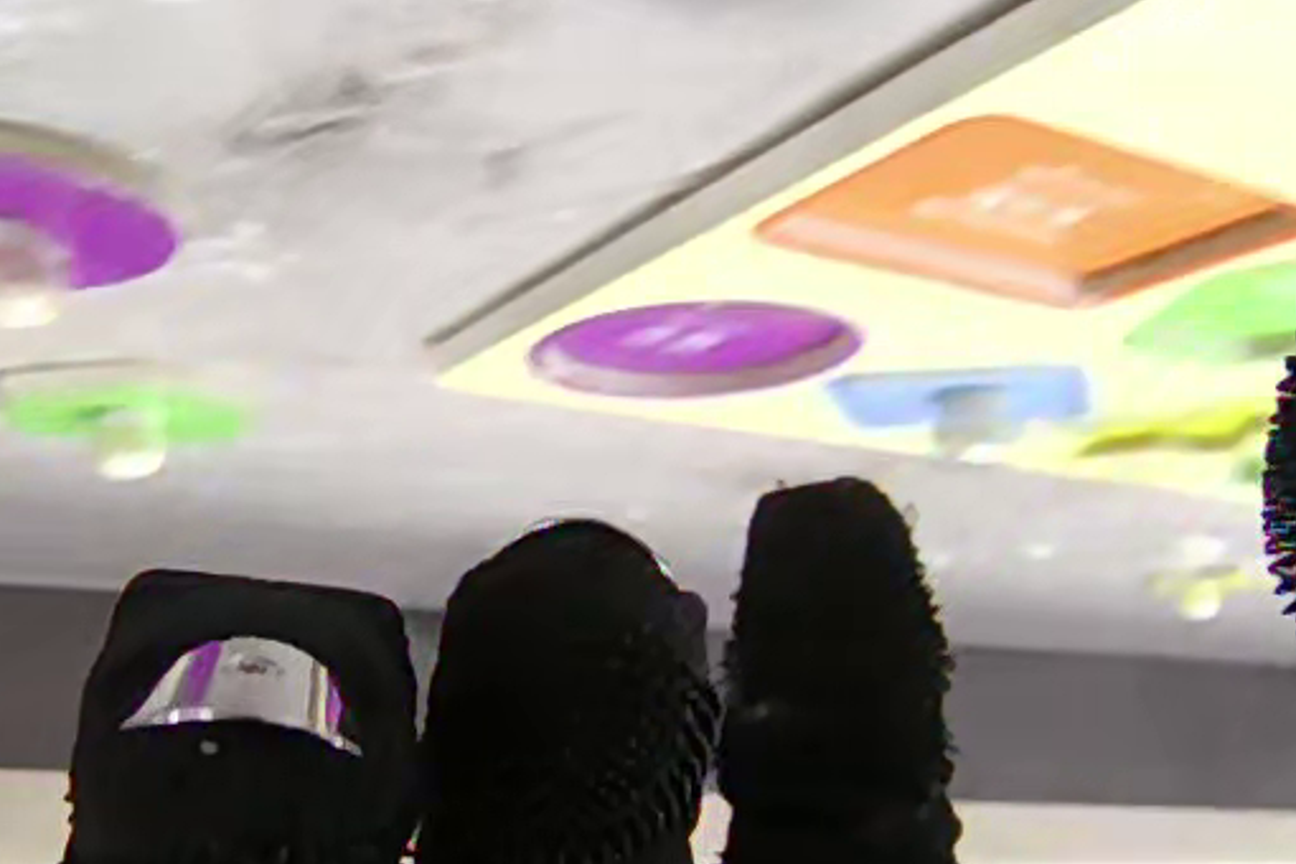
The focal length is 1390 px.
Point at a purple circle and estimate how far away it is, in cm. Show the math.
Location: (669, 351)
Opposite edges: (529, 356), (859, 343)
Apparent size = √((859 - 529)² + (356 - 343)²) = 330 px
Real size ≈ 5.0 cm
Depth = focal length · real size / apparent size = 1390 · 5.0 / 330 = 21.1 cm
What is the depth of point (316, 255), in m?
0.182
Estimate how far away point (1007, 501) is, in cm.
35.7
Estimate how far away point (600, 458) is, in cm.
30.2
